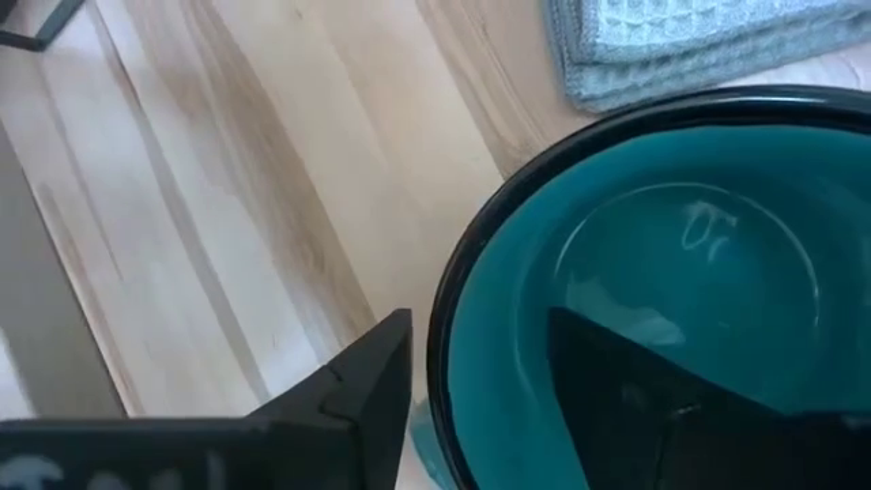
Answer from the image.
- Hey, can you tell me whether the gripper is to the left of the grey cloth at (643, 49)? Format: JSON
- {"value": true}
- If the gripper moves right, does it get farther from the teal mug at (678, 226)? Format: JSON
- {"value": false}
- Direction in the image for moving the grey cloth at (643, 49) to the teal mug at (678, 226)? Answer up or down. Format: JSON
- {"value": "down"}
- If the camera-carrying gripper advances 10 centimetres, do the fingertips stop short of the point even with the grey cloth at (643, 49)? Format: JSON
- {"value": false}
